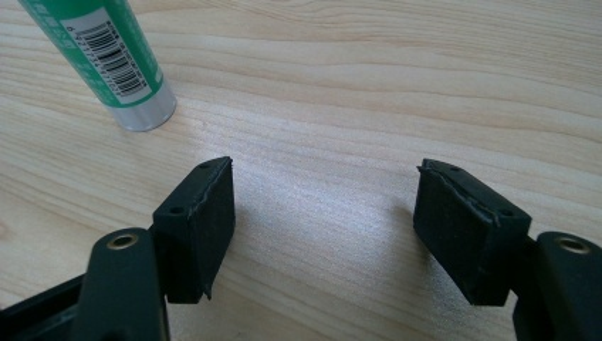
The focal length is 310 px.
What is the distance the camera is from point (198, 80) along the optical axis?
13.8cm

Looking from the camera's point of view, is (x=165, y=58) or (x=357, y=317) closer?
(x=357, y=317)

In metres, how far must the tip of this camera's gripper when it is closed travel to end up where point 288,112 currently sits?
0.037

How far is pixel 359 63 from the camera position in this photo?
14.4cm

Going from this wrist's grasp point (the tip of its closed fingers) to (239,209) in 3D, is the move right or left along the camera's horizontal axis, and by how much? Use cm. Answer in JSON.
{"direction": "left", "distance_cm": 3.0}

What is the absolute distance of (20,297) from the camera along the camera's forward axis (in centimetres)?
9.3

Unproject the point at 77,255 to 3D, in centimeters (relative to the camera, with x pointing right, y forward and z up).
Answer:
(-7.3, 10.0, -2.8)

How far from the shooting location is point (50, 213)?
4.20 inches

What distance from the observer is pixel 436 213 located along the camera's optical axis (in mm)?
81

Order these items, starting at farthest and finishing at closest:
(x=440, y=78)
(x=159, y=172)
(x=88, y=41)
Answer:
(x=440, y=78)
(x=159, y=172)
(x=88, y=41)

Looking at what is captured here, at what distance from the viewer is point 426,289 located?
0.096m

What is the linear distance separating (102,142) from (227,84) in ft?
0.182

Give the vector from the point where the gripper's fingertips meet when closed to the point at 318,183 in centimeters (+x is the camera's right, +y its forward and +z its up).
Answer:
(-0.2, 0.1, 0.2)

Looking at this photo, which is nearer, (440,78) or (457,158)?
(457,158)

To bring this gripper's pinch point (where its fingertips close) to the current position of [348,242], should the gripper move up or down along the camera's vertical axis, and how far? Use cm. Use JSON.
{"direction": "down", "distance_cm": 1.7}

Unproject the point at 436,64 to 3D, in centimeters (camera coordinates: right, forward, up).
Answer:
(6.4, 14.4, 5.0)

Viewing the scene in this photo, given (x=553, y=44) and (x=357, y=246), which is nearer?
(x=357, y=246)

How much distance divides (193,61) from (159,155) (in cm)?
5.1

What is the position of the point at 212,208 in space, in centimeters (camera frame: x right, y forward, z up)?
(-2.1, 7.4, -0.9)

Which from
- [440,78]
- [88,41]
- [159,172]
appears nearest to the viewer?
[88,41]

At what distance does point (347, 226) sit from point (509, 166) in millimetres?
68

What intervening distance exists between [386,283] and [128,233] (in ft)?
0.244

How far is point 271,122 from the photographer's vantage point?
12.6cm

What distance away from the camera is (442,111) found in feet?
0.428

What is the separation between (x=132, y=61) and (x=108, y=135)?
0.038 m

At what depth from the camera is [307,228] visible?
105 mm

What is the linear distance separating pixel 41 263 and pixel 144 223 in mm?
32
